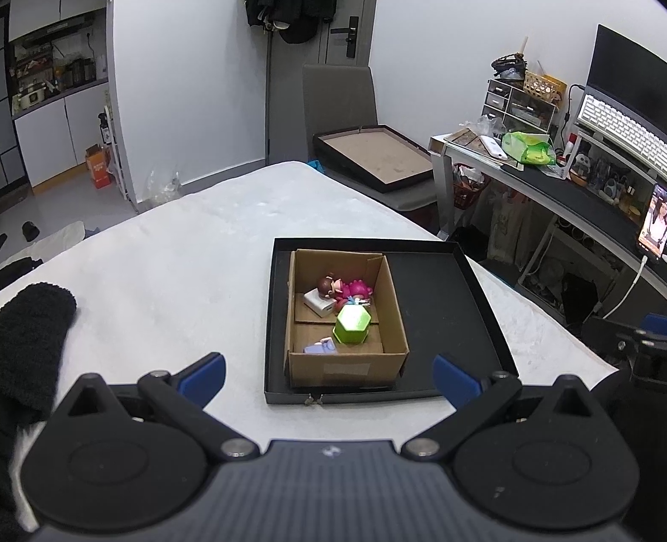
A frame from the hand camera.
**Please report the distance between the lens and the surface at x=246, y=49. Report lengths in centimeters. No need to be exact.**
Roughly 140 cm.

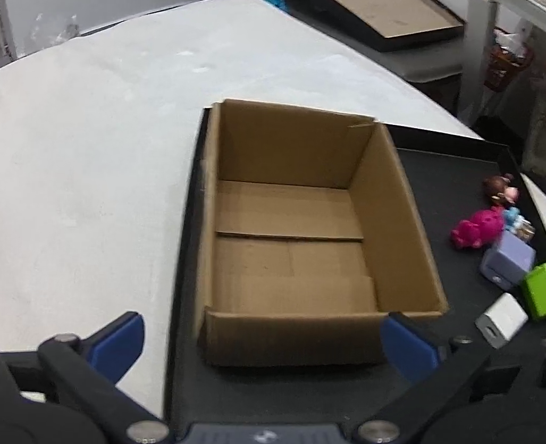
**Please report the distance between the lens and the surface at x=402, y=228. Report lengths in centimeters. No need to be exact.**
Roughly 30 cm.

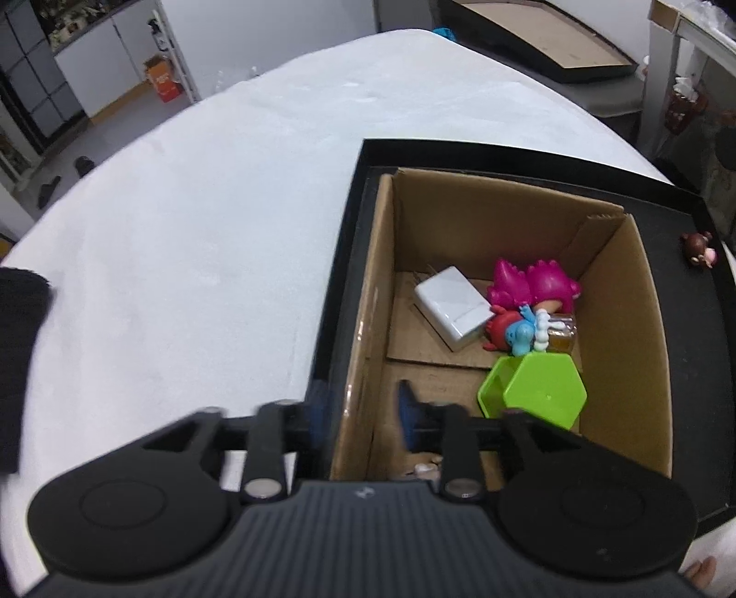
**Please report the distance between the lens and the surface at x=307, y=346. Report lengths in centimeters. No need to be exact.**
Roughly 24 cm.

